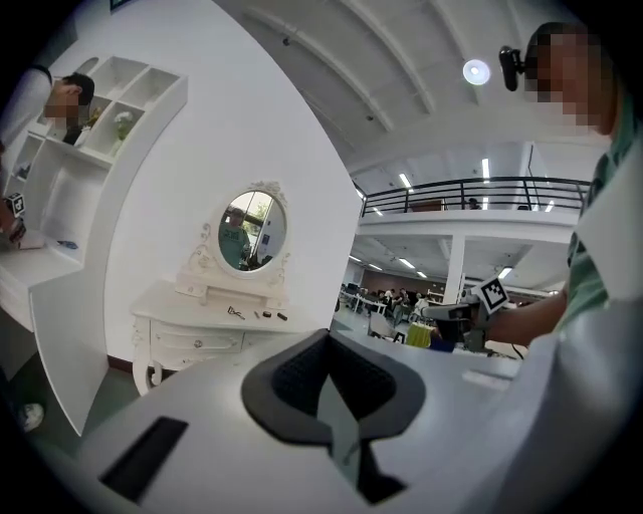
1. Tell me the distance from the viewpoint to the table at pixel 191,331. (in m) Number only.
0.46
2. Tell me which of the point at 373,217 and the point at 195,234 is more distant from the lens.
point at 373,217
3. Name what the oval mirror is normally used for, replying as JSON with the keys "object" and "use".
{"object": "oval mirror", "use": "looking at one's reflection"}
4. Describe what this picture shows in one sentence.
A wide-angle view from a gripper shows a white room with furniture along the wall, a few people nearby whose faces are blurred, and a large open hall with a railed upper level behind.
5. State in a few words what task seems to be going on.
Possibly handling small items on a dressing table
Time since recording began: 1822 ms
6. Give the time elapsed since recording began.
1822 ms
